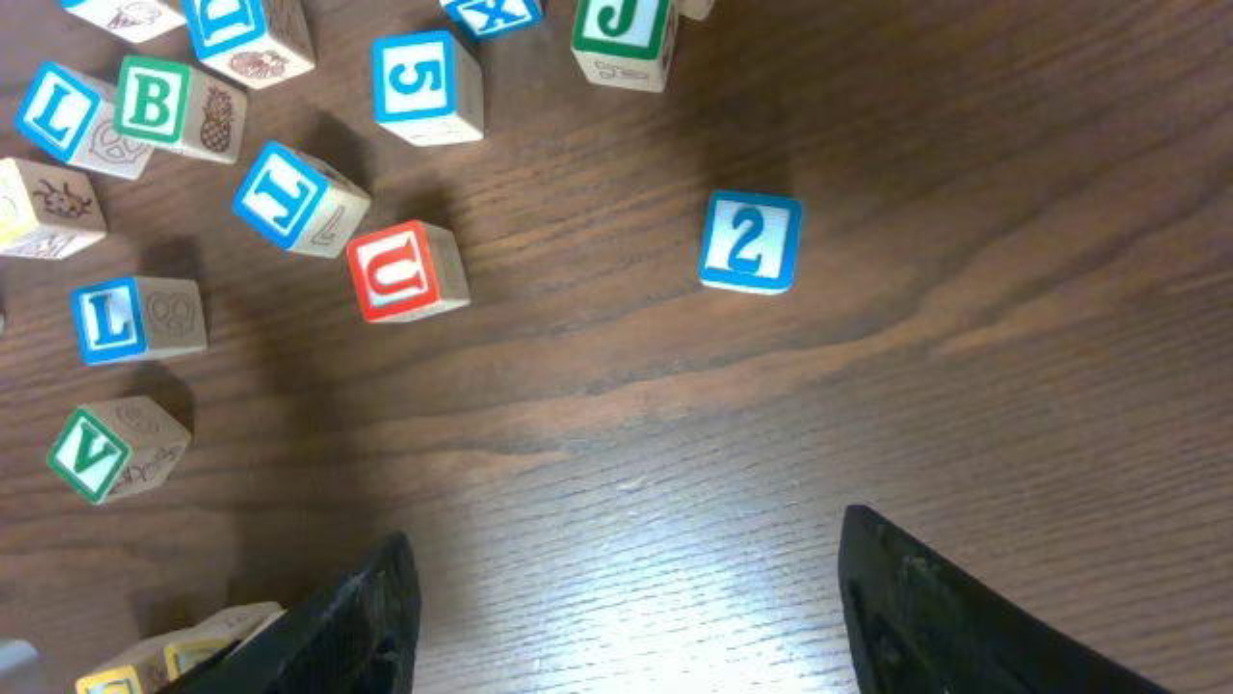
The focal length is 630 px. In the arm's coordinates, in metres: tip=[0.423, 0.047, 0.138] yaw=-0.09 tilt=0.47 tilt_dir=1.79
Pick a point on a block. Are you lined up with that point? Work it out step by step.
Block: at (752, 241)
Spot straight below the gripper: (670, 441)
Error right in the image ~ 0.029 m
Error up in the image ~ 0.070 m
Image right, in the arm's axes = (cos(yaw), sin(yaw)) = (cos(-0.09), sin(-0.09)) = (0.996, -0.090)
Image up, in the arm's axes = (-sin(yaw), cos(yaw)) = (0.090, 0.996)
Move = error right * image right + error up * image up = 0.029 * (0.996, -0.090) + 0.070 * (0.090, 0.996) = (0.035, 0.067) m
Target = tip + move = (0.423, 0.047) + (0.035, 0.067) = (0.458, 0.114) m
Length of the move = sqrt(0.035**2 + 0.067**2) = 0.076 m
Lined up (within 0.02 m)? 0.076 >= 0.02, so no
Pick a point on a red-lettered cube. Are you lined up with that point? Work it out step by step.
Red-lettered cube: at (405, 259)
Spot straight below the gripper: (670, 441)
Error right in the image ~ -0.091 m
Error up in the image ~ 0.066 m
Image right, in the arm's axes = (cos(yaw), sin(yaw)) = (cos(-0.09), sin(-0.09)) = (0.996, -0.090)
Image up, in the arm's axes = (-sin(yaw), cos(yaw)) = (0.090, 0.996)
Move = error right * image right + error up * image up = -0.091 * (0.996, -0.090) + 0.066 * (0.090, 0.996) = (-0.085, 0.074) m
Target = tip + move = (0.423, 0.047) + (-0.085, 0.074) = (0.338, 0.121) m
Length of the move = sqrt((-0.085)**2 + 0.074**2) = 0.113 m
Lined up (within 0.02 m)? 0.113 >= 0.02, so no
